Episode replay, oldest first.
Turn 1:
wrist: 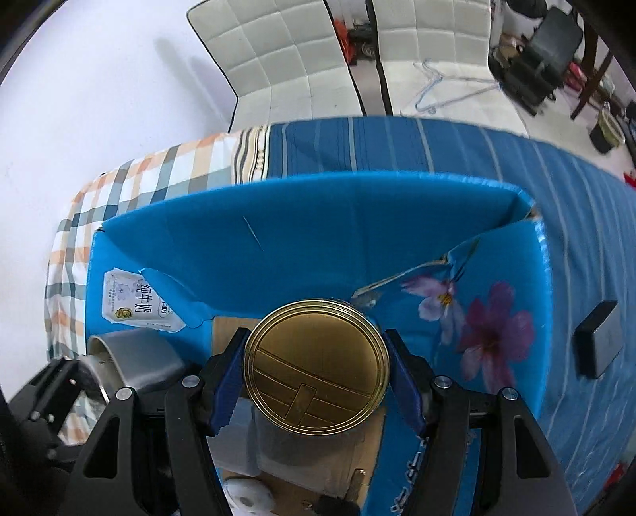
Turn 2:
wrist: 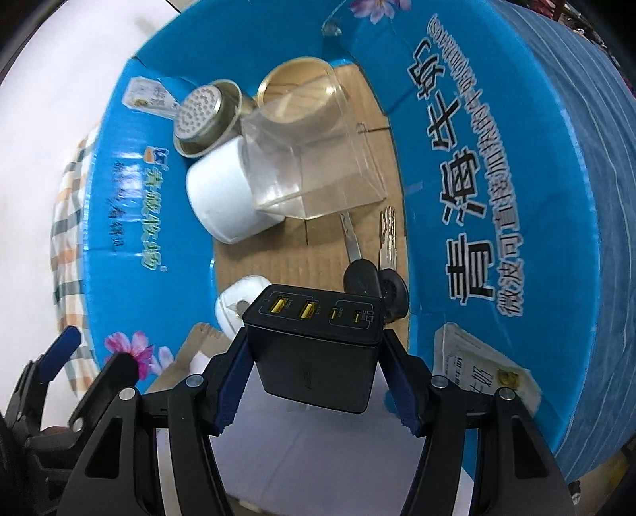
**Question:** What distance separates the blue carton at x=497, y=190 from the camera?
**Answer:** roughly 7.4 centimeters

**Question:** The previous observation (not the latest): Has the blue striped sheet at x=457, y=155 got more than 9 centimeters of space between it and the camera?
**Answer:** yes

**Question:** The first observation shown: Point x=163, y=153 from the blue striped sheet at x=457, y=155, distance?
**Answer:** roughly 37.2 centimeters

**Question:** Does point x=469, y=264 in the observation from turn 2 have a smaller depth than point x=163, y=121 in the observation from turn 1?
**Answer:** yes

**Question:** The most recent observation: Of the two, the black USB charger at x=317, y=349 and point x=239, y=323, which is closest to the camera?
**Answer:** the black USB charger at x=317, y=349

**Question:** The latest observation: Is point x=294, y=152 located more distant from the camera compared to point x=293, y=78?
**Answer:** no

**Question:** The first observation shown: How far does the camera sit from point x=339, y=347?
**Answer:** roughly 9.5 centimeters

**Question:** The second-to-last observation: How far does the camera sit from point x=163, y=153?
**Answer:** roughly 27.8 centimeters

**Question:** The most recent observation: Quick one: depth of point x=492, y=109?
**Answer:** roughly 6.2 centimeters

